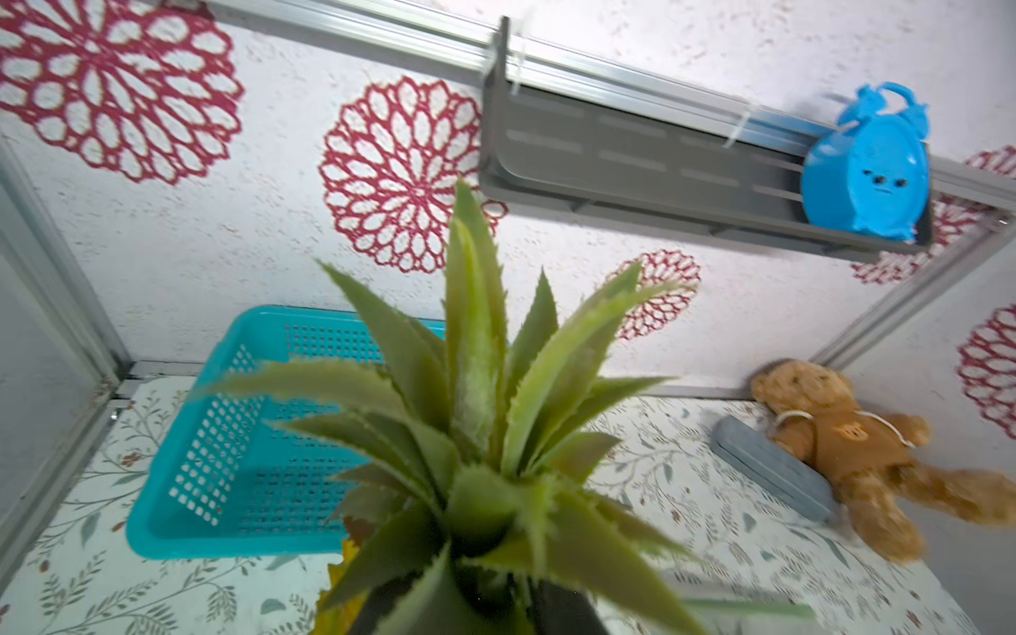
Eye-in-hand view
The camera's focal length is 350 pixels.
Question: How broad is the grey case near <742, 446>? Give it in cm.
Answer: 6.5 cm

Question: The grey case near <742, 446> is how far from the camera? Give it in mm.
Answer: 553 mm

